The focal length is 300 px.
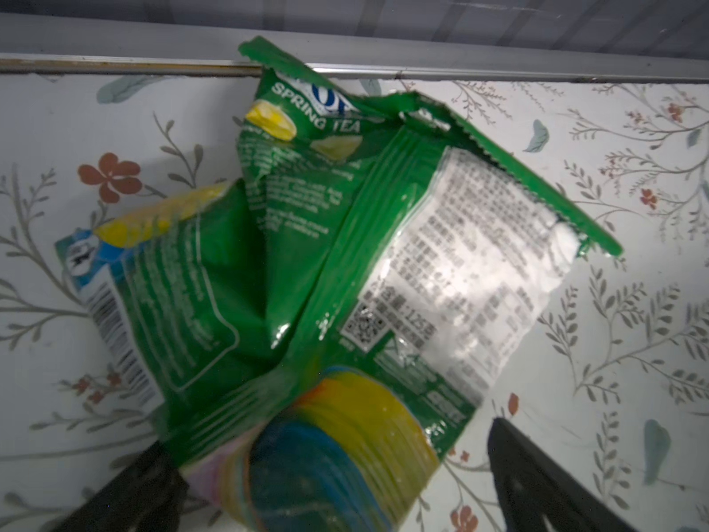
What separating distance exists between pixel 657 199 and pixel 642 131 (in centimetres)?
4.8

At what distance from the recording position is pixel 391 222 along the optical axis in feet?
0.238

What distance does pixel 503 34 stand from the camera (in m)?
0.207

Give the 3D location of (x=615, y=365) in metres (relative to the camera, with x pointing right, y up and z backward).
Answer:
(0.135, -0.048, -0.162)

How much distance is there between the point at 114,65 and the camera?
114 mm

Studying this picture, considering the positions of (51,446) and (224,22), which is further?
(224,22)

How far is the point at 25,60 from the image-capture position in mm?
109

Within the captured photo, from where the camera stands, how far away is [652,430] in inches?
6.30

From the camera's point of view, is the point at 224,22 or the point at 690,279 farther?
the point at 690,279

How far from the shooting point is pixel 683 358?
179 millimetres

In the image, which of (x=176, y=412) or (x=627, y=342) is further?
(x=627, y=342)

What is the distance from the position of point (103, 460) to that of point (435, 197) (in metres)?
0.120

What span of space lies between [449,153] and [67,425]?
0.437 ft

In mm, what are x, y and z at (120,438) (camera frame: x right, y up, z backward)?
(-72, -50, -88)

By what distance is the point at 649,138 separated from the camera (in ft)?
0.717

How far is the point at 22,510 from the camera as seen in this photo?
3.07 inches

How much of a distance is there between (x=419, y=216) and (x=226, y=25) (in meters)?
0.150
